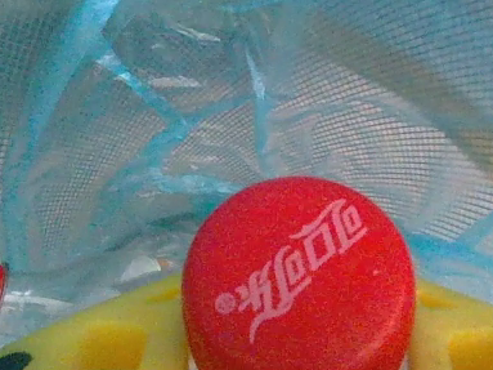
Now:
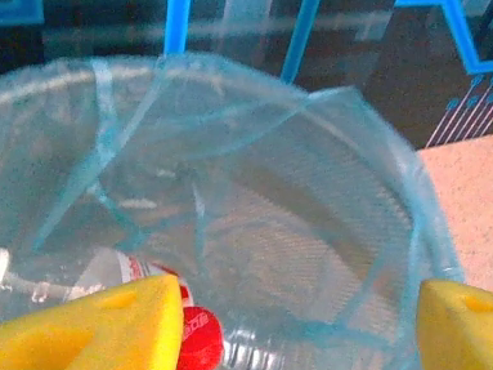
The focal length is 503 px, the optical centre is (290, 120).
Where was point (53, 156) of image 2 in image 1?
[23, 6]
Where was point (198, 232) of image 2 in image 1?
[259, 121]
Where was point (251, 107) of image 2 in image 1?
out of view
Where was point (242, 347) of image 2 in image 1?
hidden
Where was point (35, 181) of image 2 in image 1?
[5, 46]
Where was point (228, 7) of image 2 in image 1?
out of view
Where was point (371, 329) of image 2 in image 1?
out of view
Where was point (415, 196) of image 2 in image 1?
out of view
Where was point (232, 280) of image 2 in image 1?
hidden
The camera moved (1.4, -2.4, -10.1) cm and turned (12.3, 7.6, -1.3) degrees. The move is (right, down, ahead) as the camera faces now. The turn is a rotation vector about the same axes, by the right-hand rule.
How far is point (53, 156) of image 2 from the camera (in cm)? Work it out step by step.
In image 1: (23, 6)
Lens distortion: small
With the camera's turn undone = (23, 6) rotated by (-12.3, -7.6, 1.3) degrees = (-59, 104)
Shift in x = -59 − 53 = -112 px
Pixels from centre = -59 − 290 = -349 px
Depth = (focal length × move right − pixels from centre × move ahead) ÷ shift = (503 × 1.4 − (-349) × (-10.1)) ÷ (-112) = (704.2 − 3524.9) ÷ (-112) = -2820.7 ÷ (-112) = 25.2 cm
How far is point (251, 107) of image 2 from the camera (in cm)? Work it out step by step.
In image 1: out of view, so can't triangulate
Depth ≈ 27.7 cm
